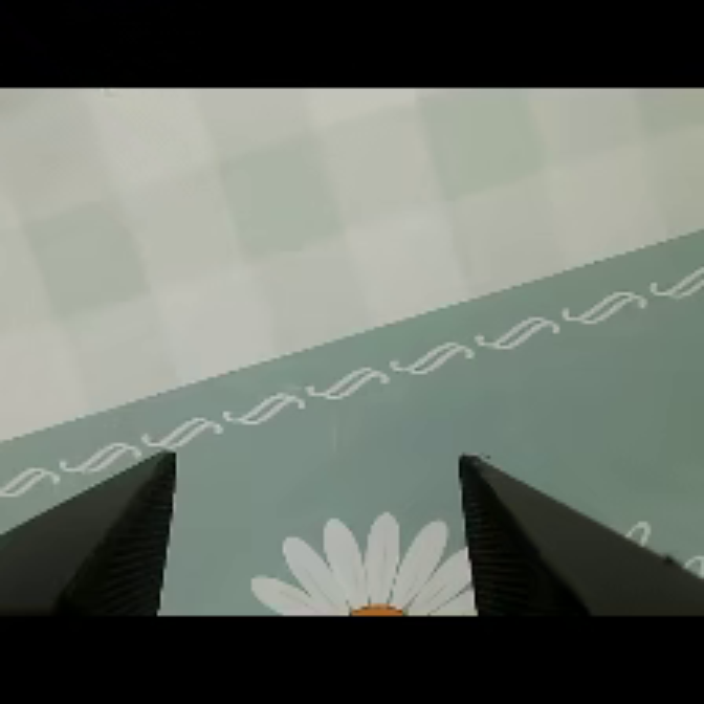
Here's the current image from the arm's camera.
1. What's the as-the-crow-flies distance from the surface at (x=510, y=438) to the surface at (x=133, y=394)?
Around 5.9 inches
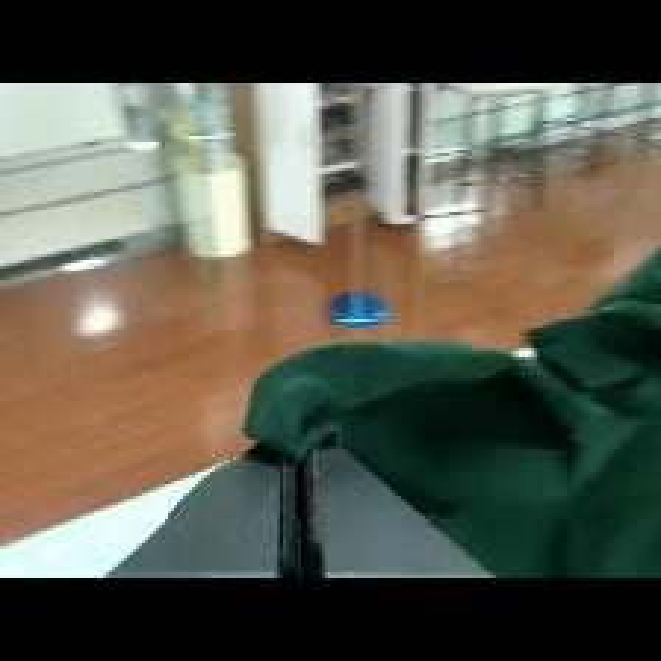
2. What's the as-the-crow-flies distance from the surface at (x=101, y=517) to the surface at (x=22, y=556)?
Around 4.2 inches
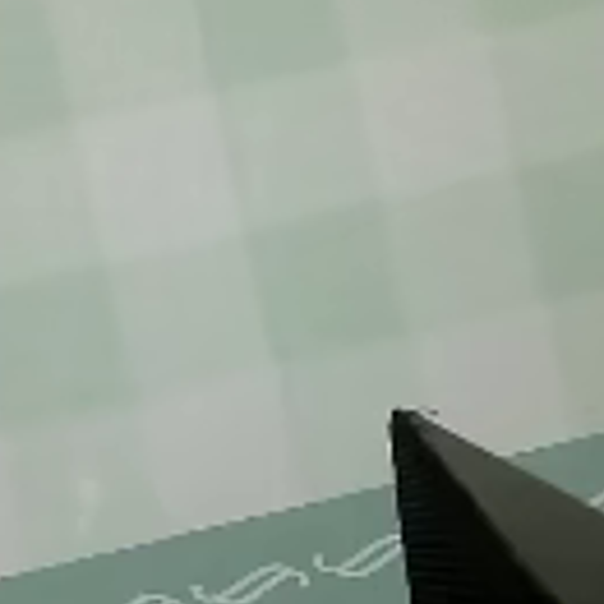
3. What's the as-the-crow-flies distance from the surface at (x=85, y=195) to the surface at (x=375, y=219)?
Around 3.1 inches
